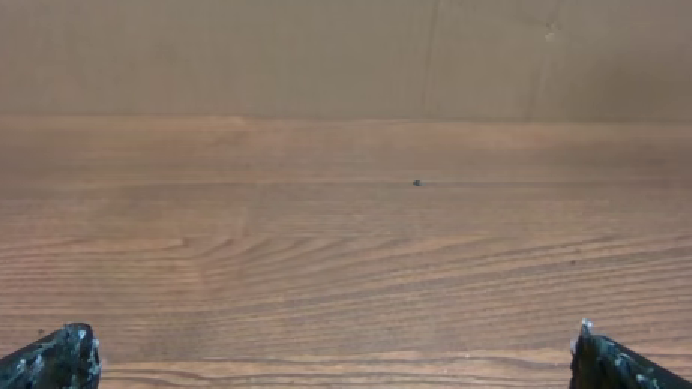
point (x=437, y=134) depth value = 59.3 cm
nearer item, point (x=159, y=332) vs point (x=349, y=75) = Point (x=159, y=332)
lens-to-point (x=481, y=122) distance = 63.2 cm
